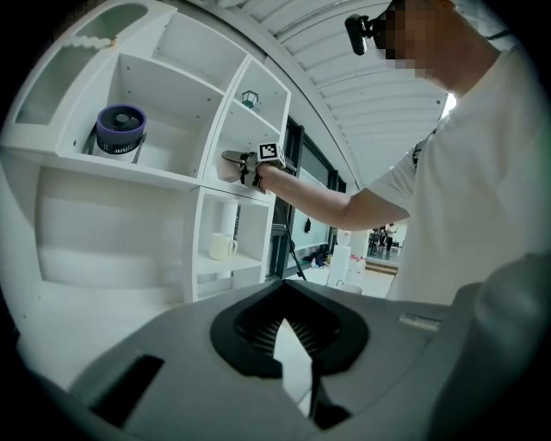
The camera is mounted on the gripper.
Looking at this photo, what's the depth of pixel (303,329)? 7.8 centimeters
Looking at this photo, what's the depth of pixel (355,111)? 142.2 centimeters
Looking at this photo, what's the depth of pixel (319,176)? 256.0 centimeters
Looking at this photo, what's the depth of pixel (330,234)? 291.4 centimeters
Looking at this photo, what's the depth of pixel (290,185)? 35.5 centimeters
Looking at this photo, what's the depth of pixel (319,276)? 207.4 centimeters
